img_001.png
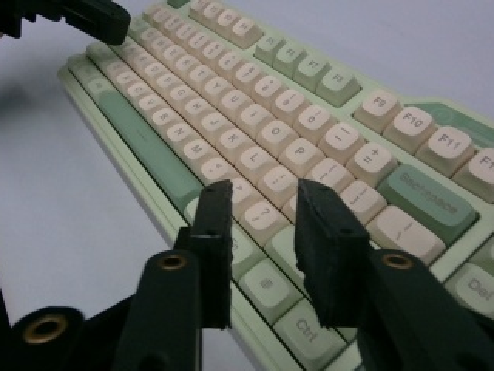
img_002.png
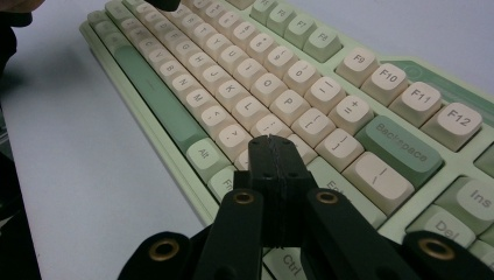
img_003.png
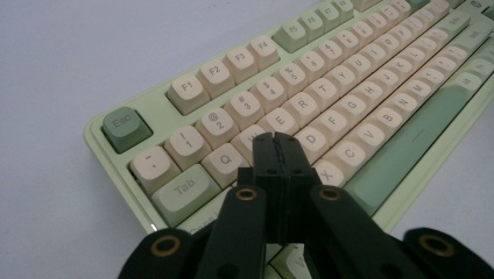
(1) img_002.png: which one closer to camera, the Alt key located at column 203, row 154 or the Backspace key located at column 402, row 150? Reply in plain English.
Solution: The Backspace key, by the look of it.
